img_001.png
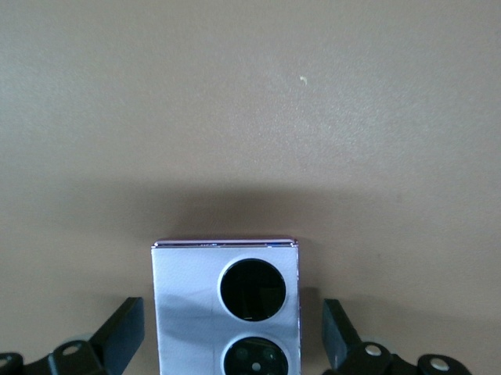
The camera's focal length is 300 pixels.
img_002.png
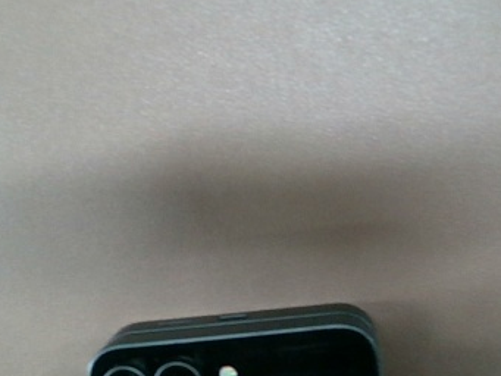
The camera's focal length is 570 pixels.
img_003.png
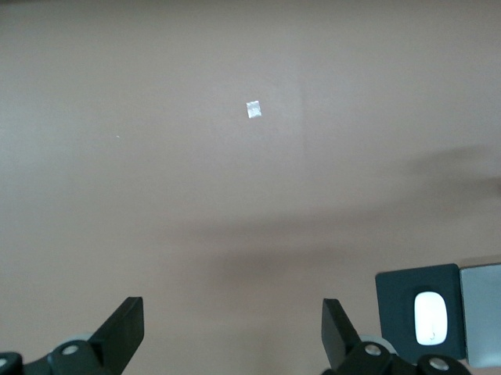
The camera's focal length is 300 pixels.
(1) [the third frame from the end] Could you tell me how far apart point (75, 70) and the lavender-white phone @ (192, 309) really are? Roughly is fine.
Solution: In the real scene, point (75, 70) and the lavender-white phone @ (192, 309) are separated by 5 in, point to point.
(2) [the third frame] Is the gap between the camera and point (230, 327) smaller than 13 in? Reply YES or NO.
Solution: NO
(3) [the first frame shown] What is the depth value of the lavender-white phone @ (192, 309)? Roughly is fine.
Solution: From the lens, the lavender-white phone @ (192, 309) is about 6 in away.
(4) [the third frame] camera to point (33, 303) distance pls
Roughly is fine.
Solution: The range from the camera to point (33, 303) is 26 in.
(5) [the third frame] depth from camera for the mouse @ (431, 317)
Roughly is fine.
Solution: Looking through the camera, the mouse @ (431, 317) is about 24 in away.
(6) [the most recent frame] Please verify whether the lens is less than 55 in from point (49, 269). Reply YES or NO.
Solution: YES
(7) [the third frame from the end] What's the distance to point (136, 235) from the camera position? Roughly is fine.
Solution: From the lens, point (136, 235) is about 7 in away.
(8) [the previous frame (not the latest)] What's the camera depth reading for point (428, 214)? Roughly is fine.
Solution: The camera sees point (428, 214) at a depth of 5 in.
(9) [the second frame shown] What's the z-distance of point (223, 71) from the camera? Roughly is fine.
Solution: Seen from the camera, point (223, 71) lies at a depth of 6 in.
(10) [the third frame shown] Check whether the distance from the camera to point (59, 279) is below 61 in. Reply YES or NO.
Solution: YES
